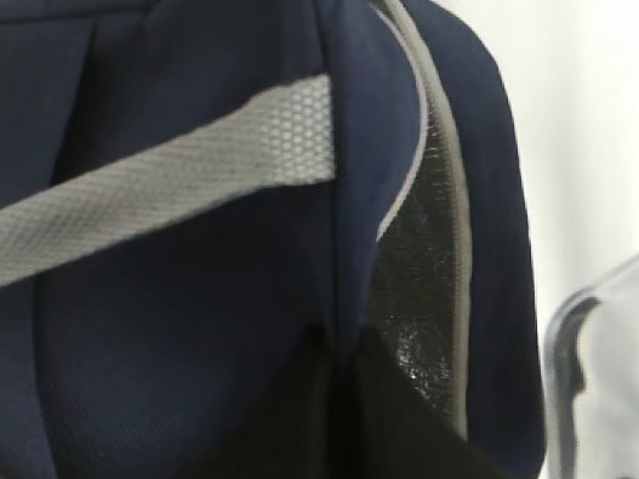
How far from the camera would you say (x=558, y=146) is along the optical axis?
51.2 centimetres

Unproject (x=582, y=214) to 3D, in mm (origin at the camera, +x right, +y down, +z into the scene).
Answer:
(233, -23, 527)

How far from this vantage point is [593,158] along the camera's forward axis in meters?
0.538

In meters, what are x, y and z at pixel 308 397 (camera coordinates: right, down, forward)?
(-0.002, 0.023, 0.088)

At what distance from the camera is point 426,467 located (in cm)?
7.1

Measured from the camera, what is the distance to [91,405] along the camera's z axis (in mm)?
133

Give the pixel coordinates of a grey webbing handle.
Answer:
(160,186)

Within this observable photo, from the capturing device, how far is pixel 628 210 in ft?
1.849

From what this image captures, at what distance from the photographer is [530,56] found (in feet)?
1.634

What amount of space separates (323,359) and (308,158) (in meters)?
0.036

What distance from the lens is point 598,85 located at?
54.2 cm

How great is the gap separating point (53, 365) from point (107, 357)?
0.039 feet

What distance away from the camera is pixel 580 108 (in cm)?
52.8

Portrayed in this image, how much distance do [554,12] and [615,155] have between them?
0.145 metres

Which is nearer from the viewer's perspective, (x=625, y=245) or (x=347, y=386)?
(x=347, y=386)

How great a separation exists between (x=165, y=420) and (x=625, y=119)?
559mm
